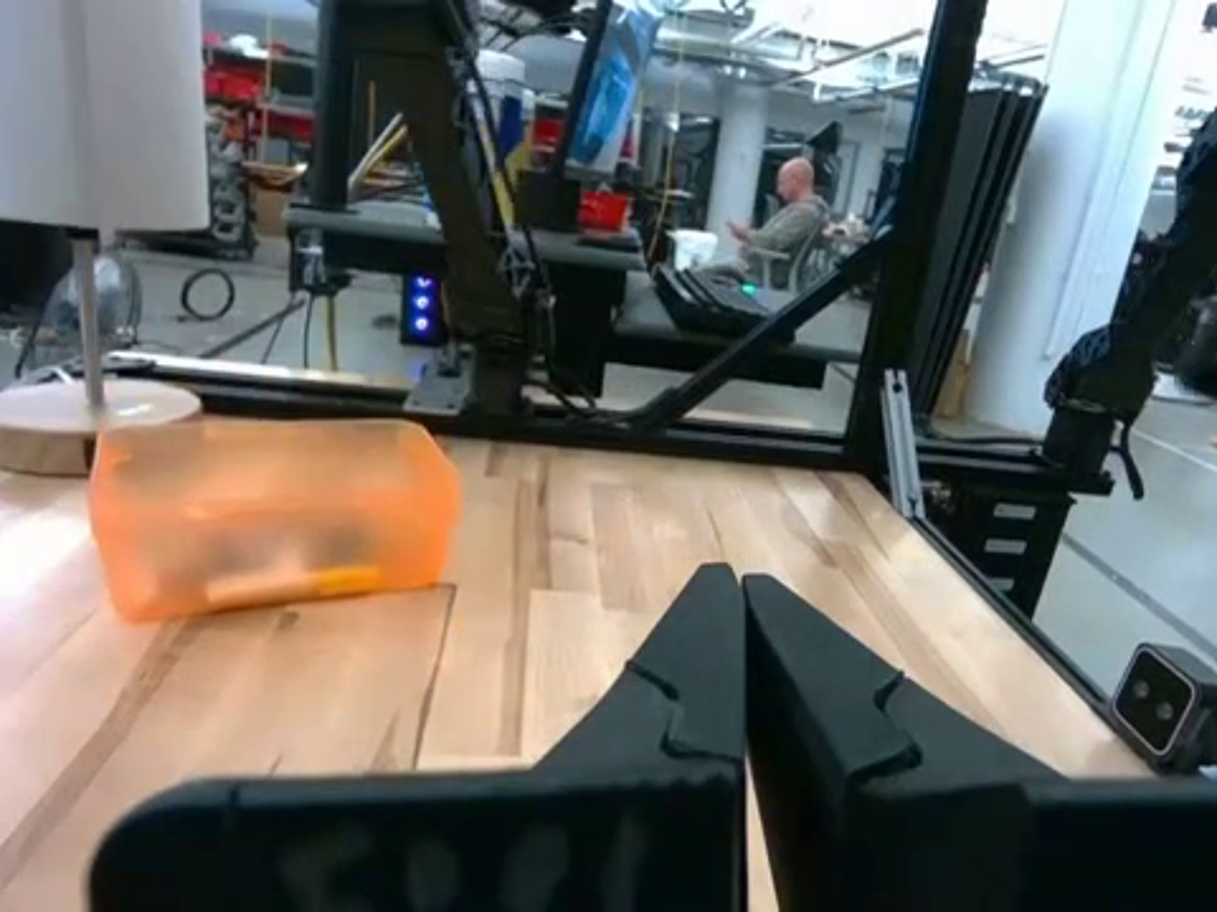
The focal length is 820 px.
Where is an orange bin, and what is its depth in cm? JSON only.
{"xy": [252, 510], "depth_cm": 41.9}
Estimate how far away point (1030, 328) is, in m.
3.627
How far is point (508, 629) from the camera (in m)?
0.446
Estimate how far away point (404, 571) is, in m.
0.464
